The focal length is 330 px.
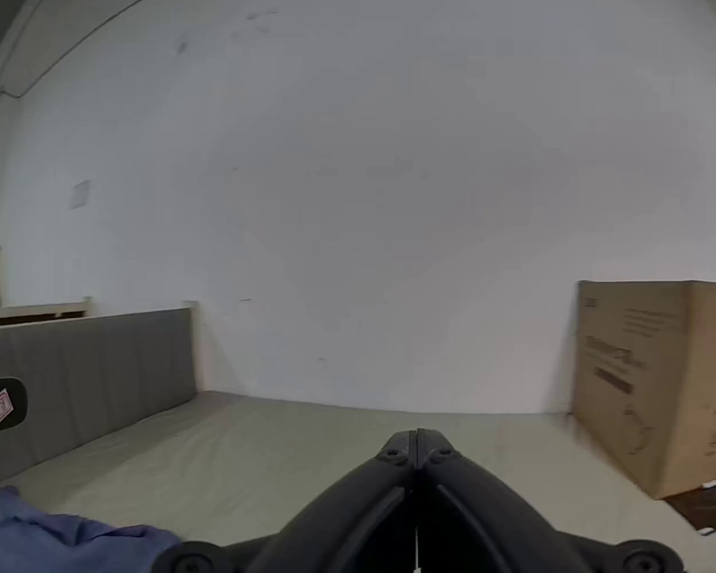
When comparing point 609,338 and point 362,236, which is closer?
point 609,338

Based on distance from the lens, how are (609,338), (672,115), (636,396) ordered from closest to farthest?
(636,396) < (609,338) < (672,115)

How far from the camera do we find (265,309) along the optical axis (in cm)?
127.0

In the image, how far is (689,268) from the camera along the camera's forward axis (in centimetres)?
83.9

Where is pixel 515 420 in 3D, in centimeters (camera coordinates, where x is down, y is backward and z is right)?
(46.5, -96.8, 52.8)

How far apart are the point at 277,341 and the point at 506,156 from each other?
1.118 m

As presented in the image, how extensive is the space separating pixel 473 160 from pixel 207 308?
1.224 meters

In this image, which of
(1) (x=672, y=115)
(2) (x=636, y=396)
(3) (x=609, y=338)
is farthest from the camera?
(1) (x=672, y=115)

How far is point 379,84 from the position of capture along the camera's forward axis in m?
1.161

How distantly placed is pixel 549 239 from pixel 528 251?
0.306ft

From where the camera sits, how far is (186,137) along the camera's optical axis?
1383 mm

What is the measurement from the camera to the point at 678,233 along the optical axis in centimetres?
85.6

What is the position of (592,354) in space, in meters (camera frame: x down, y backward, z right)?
(0.218, -0.853, 0.752)

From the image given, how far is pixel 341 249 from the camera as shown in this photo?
119.5 cm

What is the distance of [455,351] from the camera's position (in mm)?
1100

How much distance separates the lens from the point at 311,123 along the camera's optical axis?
1.225 metres

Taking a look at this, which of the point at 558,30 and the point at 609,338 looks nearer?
the point at 609,338

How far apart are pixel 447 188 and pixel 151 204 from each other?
55.23 inches

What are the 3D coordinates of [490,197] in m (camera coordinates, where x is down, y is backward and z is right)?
(-0.325, -1.069, 0.464)

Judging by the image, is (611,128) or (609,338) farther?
(611,128)

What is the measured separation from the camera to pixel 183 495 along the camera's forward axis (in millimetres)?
564

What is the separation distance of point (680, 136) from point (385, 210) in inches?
53.55

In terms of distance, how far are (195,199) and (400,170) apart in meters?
0.916
